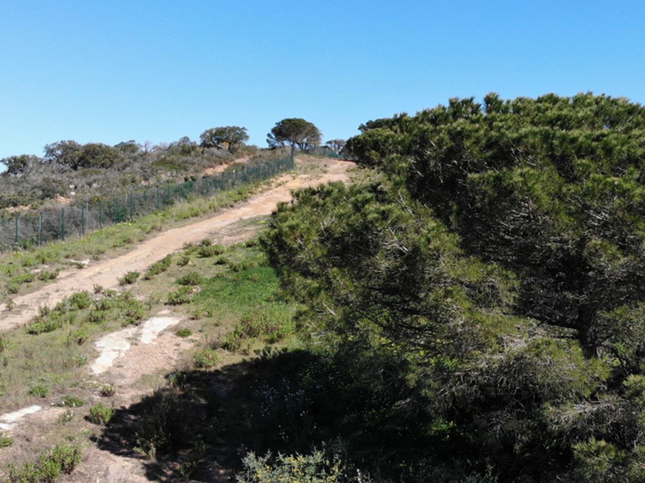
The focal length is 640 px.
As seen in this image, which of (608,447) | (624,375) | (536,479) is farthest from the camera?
(536,479)

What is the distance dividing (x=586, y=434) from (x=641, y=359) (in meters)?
0.87

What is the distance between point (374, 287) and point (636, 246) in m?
2.56

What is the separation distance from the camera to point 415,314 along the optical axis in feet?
21.1

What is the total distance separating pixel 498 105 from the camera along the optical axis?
22.8ft

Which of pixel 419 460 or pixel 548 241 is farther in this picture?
pixel 419 460

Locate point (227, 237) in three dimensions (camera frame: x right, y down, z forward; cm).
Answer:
(-302, -16, 2050)

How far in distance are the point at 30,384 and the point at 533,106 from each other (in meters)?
8.44

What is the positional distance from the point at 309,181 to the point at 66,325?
2045 centimetres

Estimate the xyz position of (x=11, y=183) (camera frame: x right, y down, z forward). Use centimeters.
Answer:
(-1965, -369, 4099)

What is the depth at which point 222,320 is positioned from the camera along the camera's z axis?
1367 centimetres

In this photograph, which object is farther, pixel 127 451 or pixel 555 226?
pixel 127 451

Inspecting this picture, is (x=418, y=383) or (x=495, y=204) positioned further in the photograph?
(x=418, y=383)

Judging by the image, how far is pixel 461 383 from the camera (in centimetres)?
653

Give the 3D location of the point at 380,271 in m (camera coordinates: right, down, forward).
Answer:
(0.58, 0.29, 6.23)

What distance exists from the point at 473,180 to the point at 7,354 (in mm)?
9087

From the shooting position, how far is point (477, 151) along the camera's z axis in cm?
618

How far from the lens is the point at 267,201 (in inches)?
1096

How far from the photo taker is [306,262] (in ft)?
22.6

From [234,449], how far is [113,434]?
1702 millimetres

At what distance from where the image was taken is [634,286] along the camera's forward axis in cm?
584

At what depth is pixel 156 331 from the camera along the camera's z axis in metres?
13.1

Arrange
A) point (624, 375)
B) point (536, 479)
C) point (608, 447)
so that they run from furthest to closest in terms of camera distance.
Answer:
point (536, 479) → point (624, 375) → point (608, 447)
